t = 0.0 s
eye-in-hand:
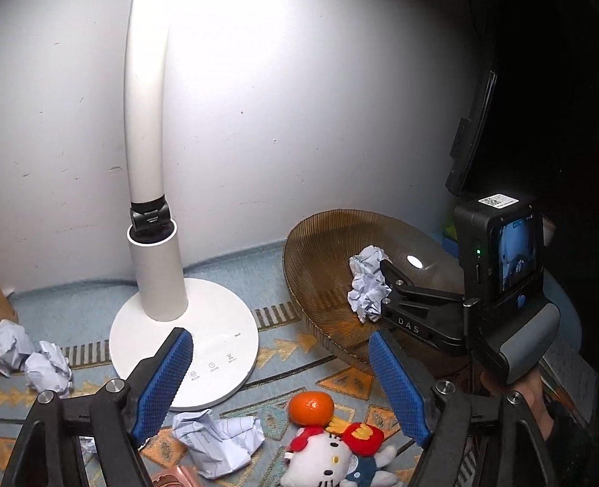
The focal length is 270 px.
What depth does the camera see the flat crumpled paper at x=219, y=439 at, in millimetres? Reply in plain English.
That's 162 millimeters.

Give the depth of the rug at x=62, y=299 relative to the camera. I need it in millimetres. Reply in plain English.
Somewhere near 232 millimeters.

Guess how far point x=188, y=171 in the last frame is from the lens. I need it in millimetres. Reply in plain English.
252 millimeters, roughly.

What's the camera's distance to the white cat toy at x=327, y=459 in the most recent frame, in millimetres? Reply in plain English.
Close to 152 millimeters.

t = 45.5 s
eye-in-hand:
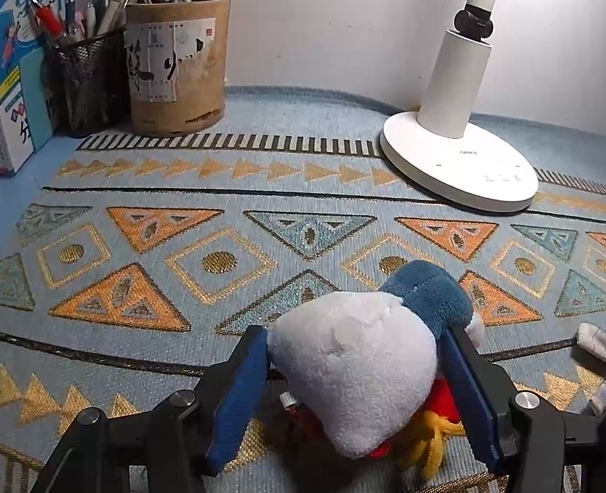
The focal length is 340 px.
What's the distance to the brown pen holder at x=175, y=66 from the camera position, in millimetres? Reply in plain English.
238 millimeters.

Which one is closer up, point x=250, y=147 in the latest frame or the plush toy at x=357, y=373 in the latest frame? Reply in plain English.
the plush toy at x=357, y=373 in the latest frame

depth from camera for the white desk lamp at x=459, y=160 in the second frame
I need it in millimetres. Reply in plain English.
It's 263 millimeters away.

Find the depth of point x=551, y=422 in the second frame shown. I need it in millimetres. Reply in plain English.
55 millimeters, roughly.

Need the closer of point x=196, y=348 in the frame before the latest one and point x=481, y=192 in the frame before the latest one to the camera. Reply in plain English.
Point x=196, y=348 in the frame before the latest one is closest.

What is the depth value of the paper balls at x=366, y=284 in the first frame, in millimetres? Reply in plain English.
Roughly 322 millimeters from the viewpoint.

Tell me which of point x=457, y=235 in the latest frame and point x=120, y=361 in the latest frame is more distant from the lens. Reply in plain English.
Point x=457, y=235 in the latest frame is farther.

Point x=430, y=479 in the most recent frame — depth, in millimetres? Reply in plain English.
108 millimeters, roughly.

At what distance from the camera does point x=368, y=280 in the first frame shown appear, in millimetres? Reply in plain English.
Point x=368, y=280 in the first frame shown sits about 326 millimeters away.

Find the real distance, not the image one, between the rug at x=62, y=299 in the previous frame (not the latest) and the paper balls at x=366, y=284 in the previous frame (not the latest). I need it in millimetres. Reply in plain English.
387 millimeters

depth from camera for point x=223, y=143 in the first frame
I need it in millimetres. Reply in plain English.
Looks like 255 millimeters.

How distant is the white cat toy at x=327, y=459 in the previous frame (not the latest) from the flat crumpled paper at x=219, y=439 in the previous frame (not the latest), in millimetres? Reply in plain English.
Best guess: 85 millimeters.

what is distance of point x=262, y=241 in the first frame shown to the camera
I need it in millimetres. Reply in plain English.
I'd estimate 354 millimeters.

